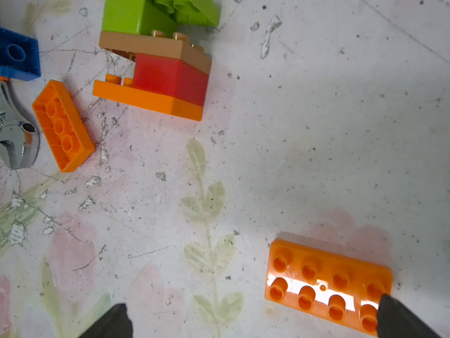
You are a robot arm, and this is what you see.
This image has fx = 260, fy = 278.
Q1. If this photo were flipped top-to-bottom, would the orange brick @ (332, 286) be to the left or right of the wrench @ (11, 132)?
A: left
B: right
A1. B

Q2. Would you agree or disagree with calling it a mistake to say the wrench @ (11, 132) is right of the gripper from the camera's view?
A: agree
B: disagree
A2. A

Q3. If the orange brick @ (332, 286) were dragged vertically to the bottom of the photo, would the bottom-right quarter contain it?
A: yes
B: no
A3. A

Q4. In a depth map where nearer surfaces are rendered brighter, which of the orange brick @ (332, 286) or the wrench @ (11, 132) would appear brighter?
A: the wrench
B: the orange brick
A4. B

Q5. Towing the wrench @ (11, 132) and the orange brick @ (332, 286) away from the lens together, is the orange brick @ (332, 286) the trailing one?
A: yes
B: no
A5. A

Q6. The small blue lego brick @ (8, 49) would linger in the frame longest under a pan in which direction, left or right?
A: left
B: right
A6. A

